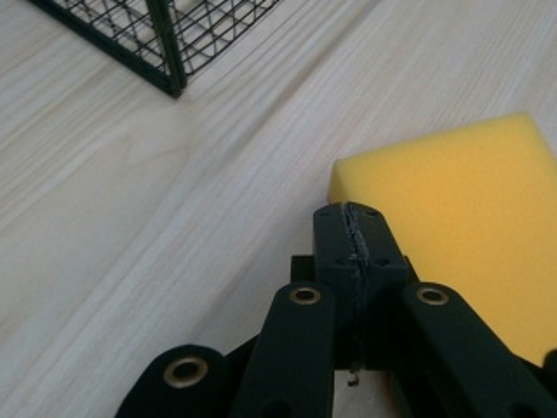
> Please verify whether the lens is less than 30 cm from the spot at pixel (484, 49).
Yes.
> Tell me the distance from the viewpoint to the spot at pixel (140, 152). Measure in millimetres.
148
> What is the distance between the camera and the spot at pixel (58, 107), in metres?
0.155
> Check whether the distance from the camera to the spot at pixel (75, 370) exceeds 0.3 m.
No.
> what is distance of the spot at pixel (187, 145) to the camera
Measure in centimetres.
14.9
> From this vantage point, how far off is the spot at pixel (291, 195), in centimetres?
14.1
